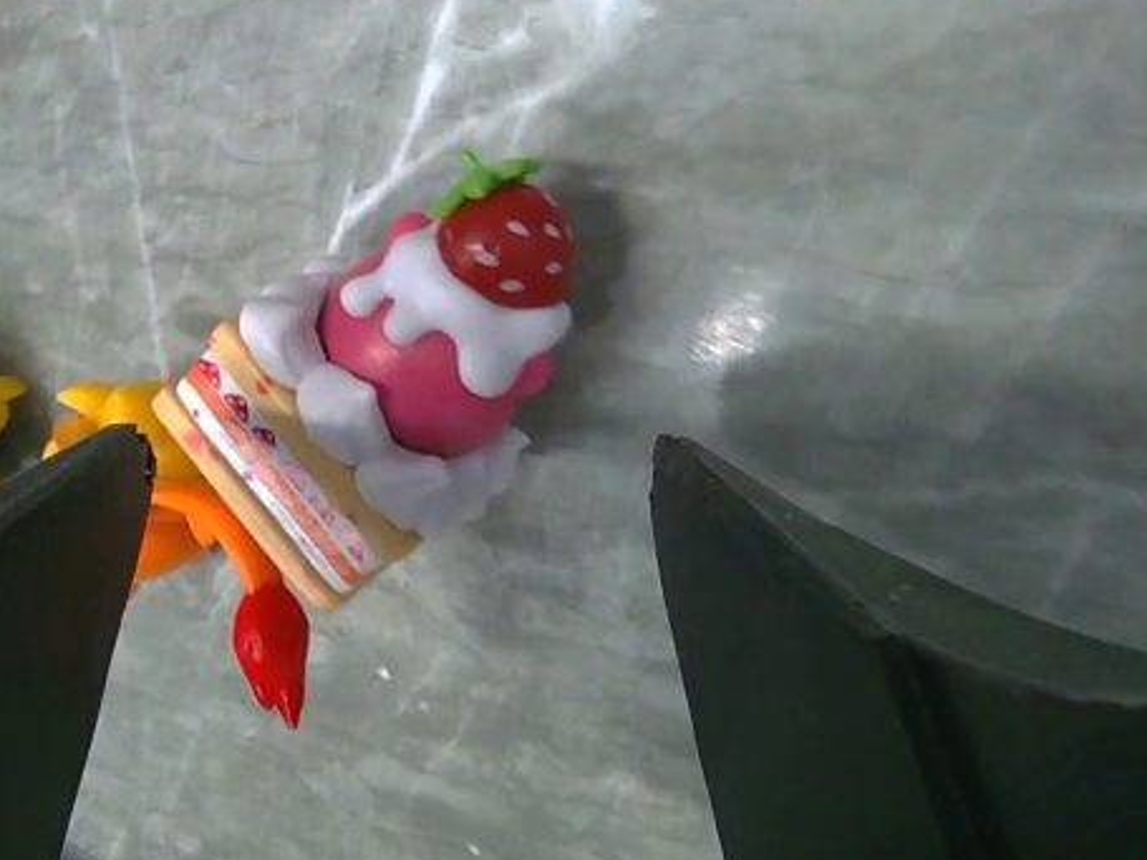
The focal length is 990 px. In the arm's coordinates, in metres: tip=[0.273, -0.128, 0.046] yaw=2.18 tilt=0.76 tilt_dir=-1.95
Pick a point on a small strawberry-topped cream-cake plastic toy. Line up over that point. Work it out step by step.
Small strawberry-topped cream-cake plastic toy: pixel (344, 412)
Where the gripper would land: (405, 449)
Gap right in the picture ≈ -0.009 m
Gap up in the picture ≈ 0.005 m
Picture right, in the arm's axes = (cos(yaw), sin(yaw)) = (cos(2.18), sin(2.18)) = (-0.572, 0.820)
Picture up, in the arm's axes = (-sin(yaw), cos(yaw)) = (-0.820, -0.572)
Move = gap right × picture right + gap up × picture up = -0.009 × (-0.572, 0.820) + 0.005 × (-0.820, -0.572) = (0.001, -0.010) m
New position = tip + move = (0.273, -0.128) + (0.001, -0.010) = (0.274, -0.138) m
Length of the move = √(0.001² + (-0.010)²) = 0.010 m
Lined up already (within 0.02 m)? 0.010 < 0.02, so yes
